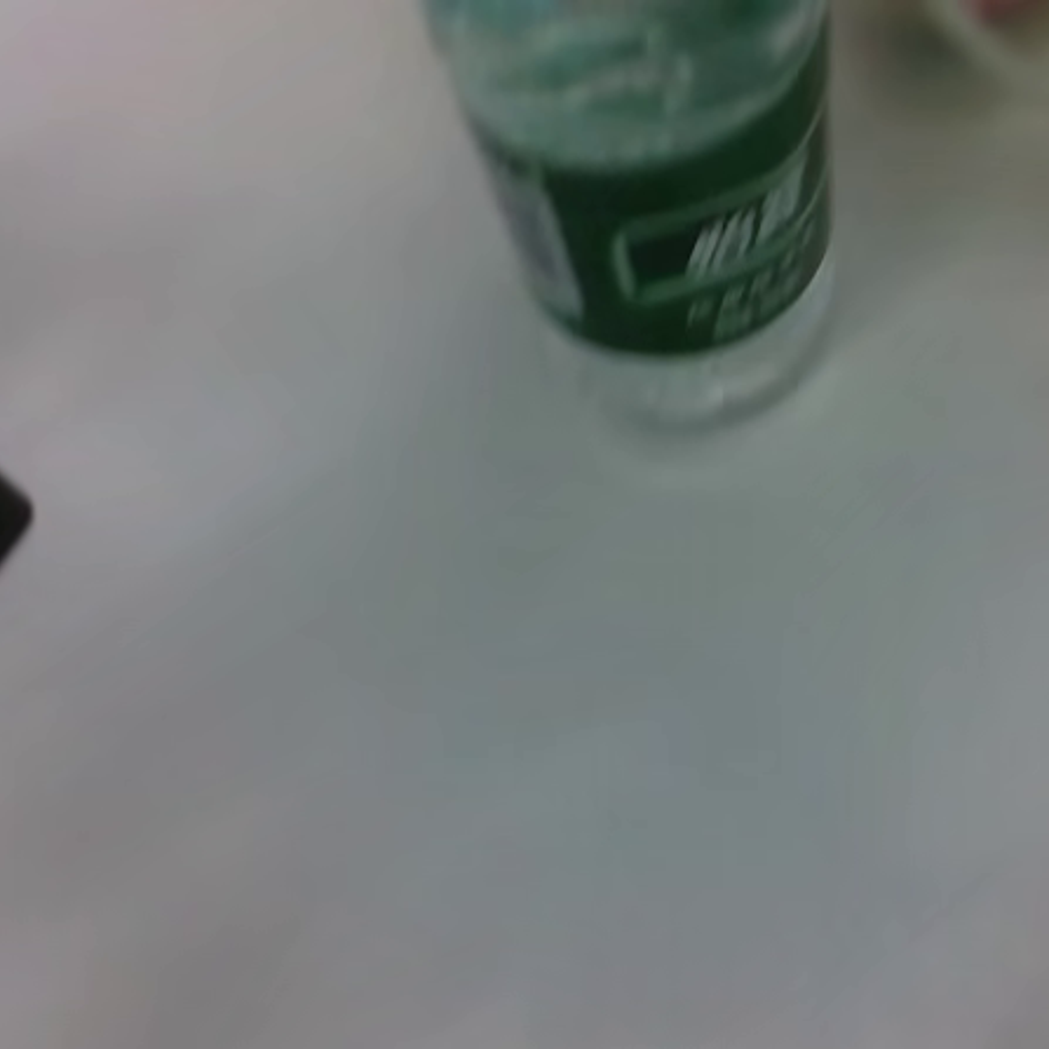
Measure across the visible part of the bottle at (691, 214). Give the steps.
Physical size ≈ 5.5 cm
Endpoints: (505, 214), (829, 214)
Apparent size = 829 - 505 = 324 px
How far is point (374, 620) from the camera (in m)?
0.273
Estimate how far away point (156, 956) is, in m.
0.254
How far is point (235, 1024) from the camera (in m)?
0.247
